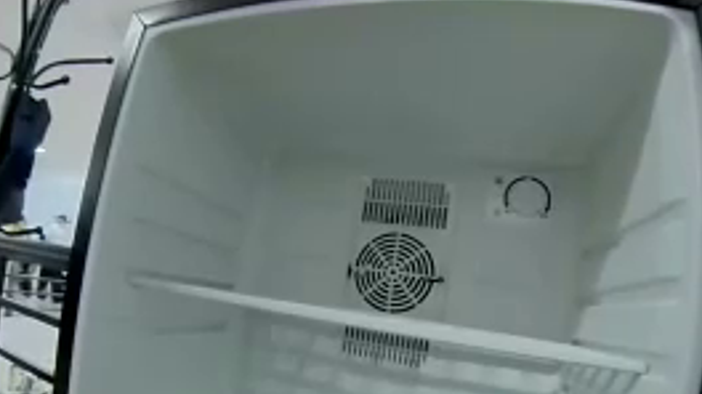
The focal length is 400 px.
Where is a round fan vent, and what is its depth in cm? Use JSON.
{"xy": [394, 272], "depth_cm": 42.5}
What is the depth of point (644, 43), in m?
0.18
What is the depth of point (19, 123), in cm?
83.5
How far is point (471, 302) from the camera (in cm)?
38.9
